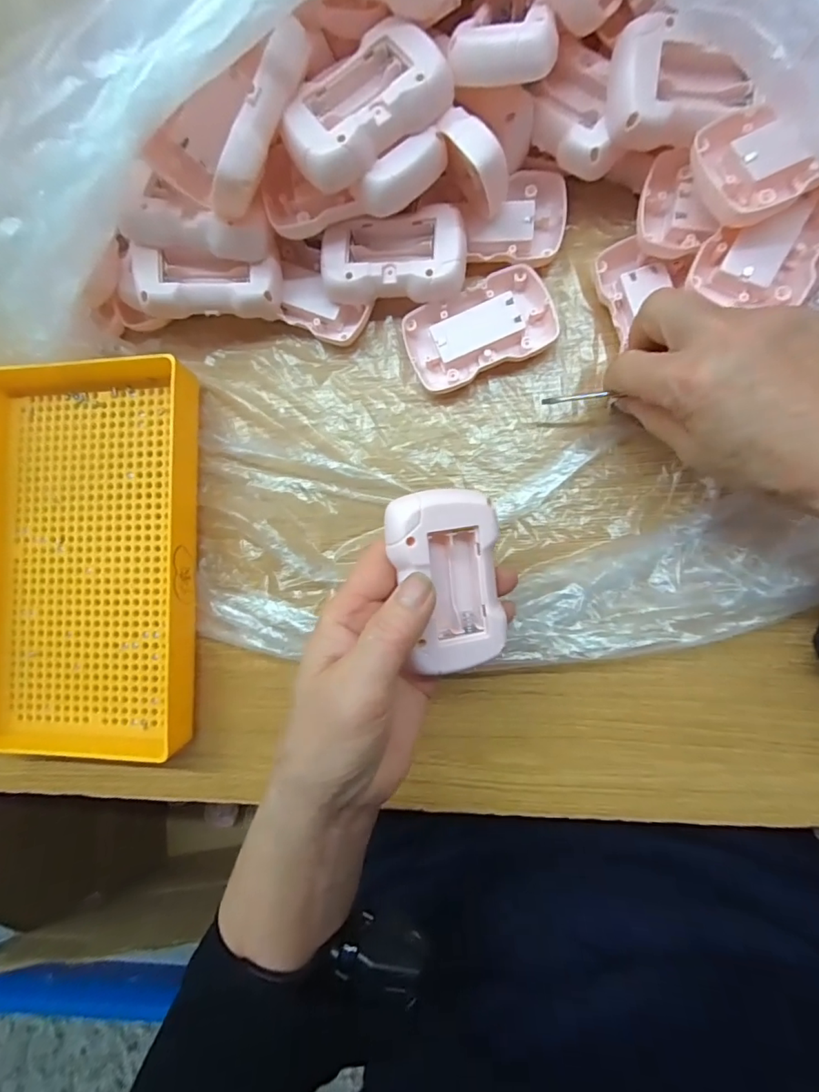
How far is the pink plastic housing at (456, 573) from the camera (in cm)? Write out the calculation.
Edges: (436, 489), (458, 673)
Actual span ≈ 8.8 cm
Span in pixels = √((458 - 436)² + (673 - 489)²) = 185 px
Focal length ≈ 500 px
Distance = focal length · actual span / span in pixels = 500 · 8.8 / 185 = 23.8 cm
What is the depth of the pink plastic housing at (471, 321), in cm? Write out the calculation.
Edges: (410, 360), (552, 299)
Actual span ≈ 9.6 cm
Span in pixels = √((552 - 410)² + (360 - 299)²) = 155 px
Distance = focal length · actual span / span in pixels = 500 · 9.6 / 155 = 31.0 cm
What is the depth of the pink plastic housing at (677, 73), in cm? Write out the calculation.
Edges: (606, 86), (751, 86)
Actual span ≈ 7.3 cm
Span in pixels = 751 - 606 = 145 px
Distance = focal length · actual span / span in pixels = 500 · 7.3 / 145 = 25.2 cm
